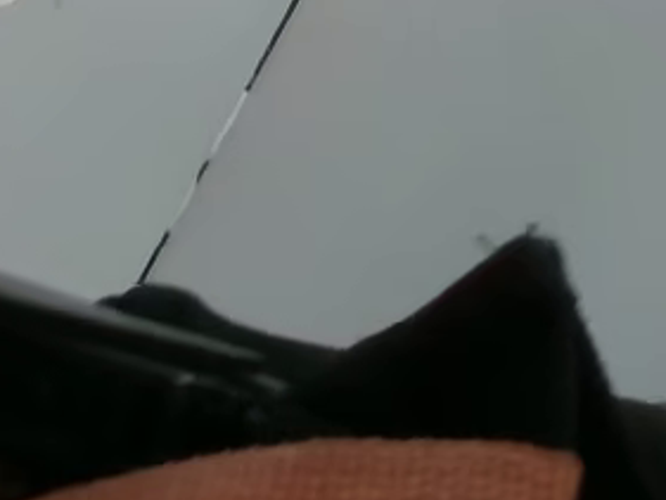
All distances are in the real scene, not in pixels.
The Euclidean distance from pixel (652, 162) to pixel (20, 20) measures 351 mm.
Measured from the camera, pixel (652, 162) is 718 mm away.
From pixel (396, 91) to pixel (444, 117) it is 38 mm.
